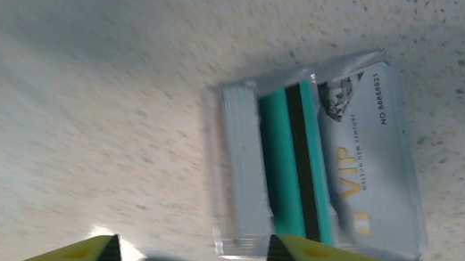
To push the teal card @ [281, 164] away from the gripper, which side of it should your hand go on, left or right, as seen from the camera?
Left.
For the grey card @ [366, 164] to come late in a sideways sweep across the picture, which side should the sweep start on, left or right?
Left.
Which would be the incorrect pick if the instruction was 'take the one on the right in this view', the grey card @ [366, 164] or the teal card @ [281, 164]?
The teal card.
